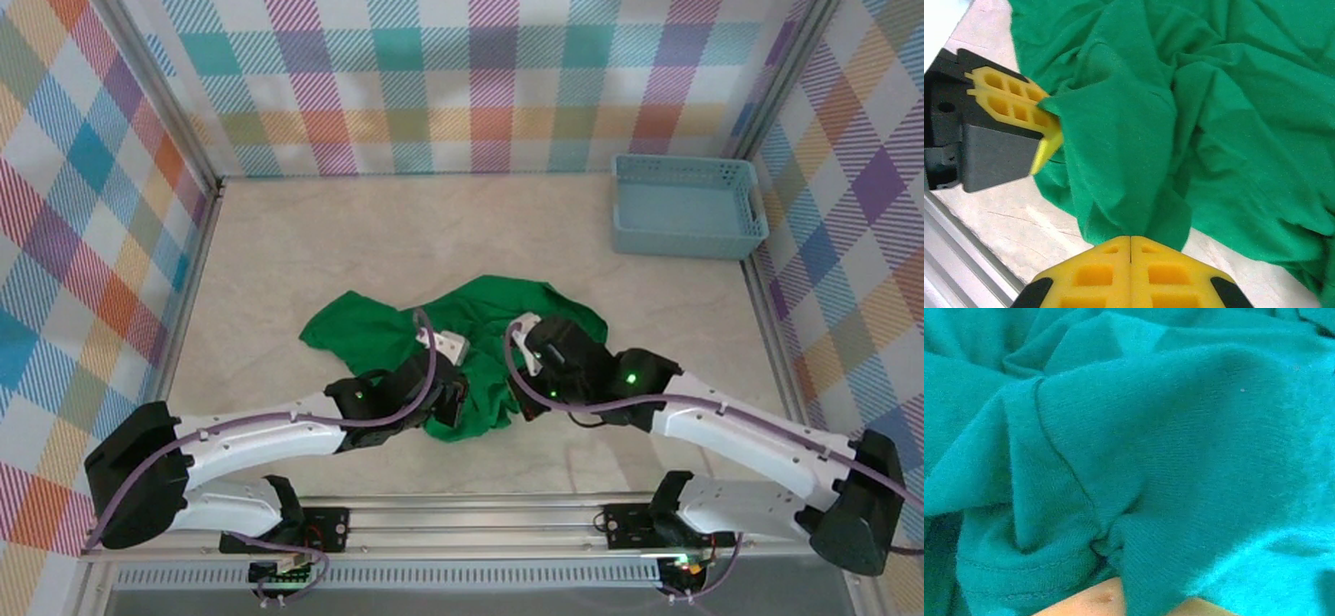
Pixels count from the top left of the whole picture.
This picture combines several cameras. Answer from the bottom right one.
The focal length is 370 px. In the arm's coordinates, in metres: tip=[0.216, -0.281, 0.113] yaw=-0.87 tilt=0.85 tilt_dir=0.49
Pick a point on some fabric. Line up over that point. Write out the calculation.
Fabric: pixel (1210, 419)
Spot straight below the gripper: (1132, 600)
Error right in the picture ≈ 0.005 m
Error up in the picture ≈ 0.029 m
Picture right, in the arm's axes = (cos(yaw), sin(yaw)) = (cos(-0.87), sin(-0.87)) = (0.645, -0.764)
Picture up, in the arm's axes = (-sin(yaw), cos(yaw)) = (0.764, 0.645)
Move = error right * picture right + error up * picture up = 0.005 * (0.645, -0.764) + 0.029 * (0.764, 0.645) = (0.025, 0.015) m
New position = tip + move = (0.216, -0.281) + (0.025, 0.015) = (0.241, -0.266) m
Length of the move = sqrt(0.025^2 + 0.015^2) = 0.029 m
Lined up to begin with (within 0.02 m)? 0.029 >= 0.02, so no
